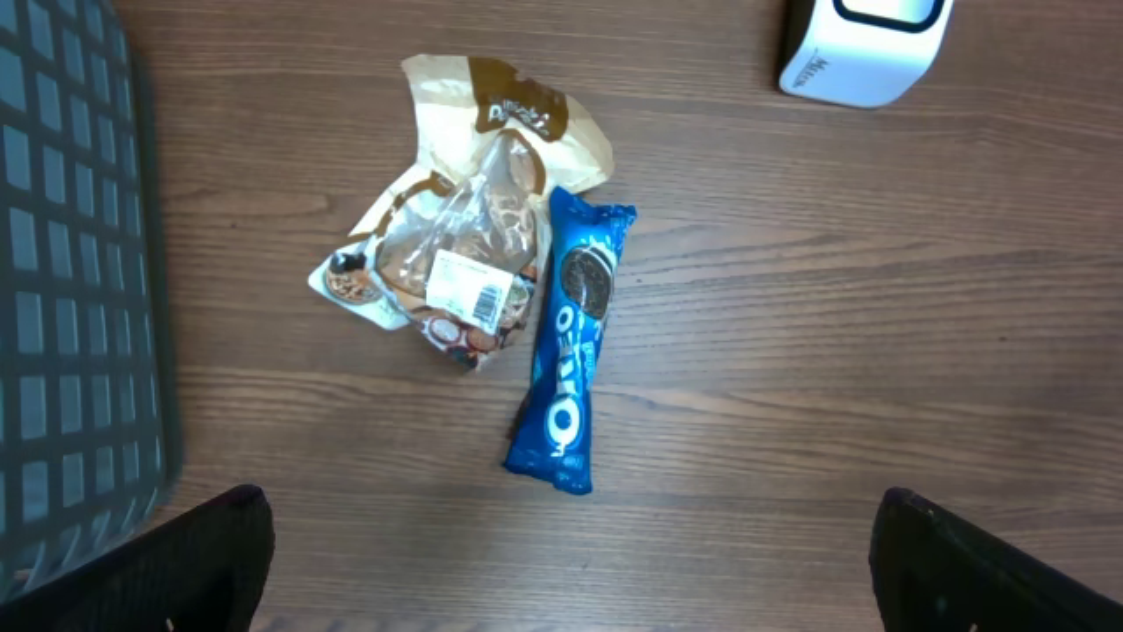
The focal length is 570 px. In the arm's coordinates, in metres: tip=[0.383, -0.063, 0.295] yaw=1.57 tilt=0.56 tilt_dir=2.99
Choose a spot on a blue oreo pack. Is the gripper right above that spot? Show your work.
Blue oreo pack: at (551, 446)
Spot straight below the gripper: (522, 406)
Error right in the image ≈ 0.018 m
Error up in the image ≈ -0.023 m
Image right, in the arm's axes = (cos(yaw), sin(yaw)) = (cos(1.57), sin(1.57)) = (0.001, 1.000)
Image up, in the arm's axes = (-sin(yaw), cos(yaw)) = (-1.000, 0.001)
Move = error right × image right + error up × image up = 0.018 × (0.001, 1.000) + (-0.023) × (-1.000, 0.001) = (0.023, 0.018) m
New position = tip + move = (0.383, -0.063) + (0.023, 0.018) = (0.406, -0.045) m
Length of the move = √(0.023² + 0.018²) = 0.029 m
Lined up (within 0.02 m)? 0.029 ≥ 0.02, so no
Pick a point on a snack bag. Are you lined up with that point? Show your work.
Snack bag: at (434, 271)
Spot straight below the gripper: (522, 406)
Error right in the image ≈ -0.056 m
Error up in the image ≈ 0.085 m
Image right, in the arm's axes = (cos(yaw), sin(yaw)) = (cos(1.57), sin(1.57)) = (0.001, 1.000)
Image up, in the arm's axes = (-sin(yaw), cos(yaw)) = (-1.000, 0.001)
Move = error right × image right + error up × image up = -0.056 × (0.001, 1.000) + 0.085 × (-1.000, 0.001) = (-0.085, -0.056) m
New position = tip + move = (0.383, -0.063) + (-0.085, -0.056) = (0.298, -0.119) m
Length of the move = √((-0.085)² + (-0.056)²) = 0.102 m
Lined up (within 0.02 m)? 0.102 ≥ 0.02, so no
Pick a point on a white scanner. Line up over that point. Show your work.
White scanner: at (864, 43)
Spot straight below the gripper: (522, 406)
Error right in the image ≈ 0.217 m
Error up in the image ≈ 0.239 m
Image right, in the arm's axes = (cos(yaw), sin(yaw)) = (cos(1.57), sin(1.57)) = (0.001, 1.000)
Image up, in the arm's axes = (-sin(yaw), cos(yaw)) = (-1.000, 0.001)
Move = error right × image right + error up × image up = 0.217 × (0.001, 1.000) + 0.239 × (-1.000, 0.001) = (-0.239, 0.217) m
New position = tip + move = (0.383, -0.063) + (-0.239, 0.217) = (0.144, 0.154) m
Length of the move = √((-0.239)² + 0.217²) = 0.323 m
Lined up to begin with (within 0.02 m)? 0.323 ≥ 0.02, so no
